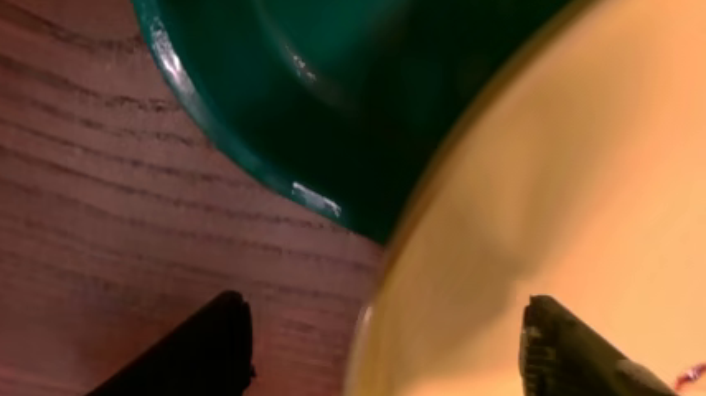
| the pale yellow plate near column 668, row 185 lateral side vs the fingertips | right |
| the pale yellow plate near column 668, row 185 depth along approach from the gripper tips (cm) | 1.3 |
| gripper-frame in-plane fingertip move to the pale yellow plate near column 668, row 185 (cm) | right by 5.3, up by 2.0 |
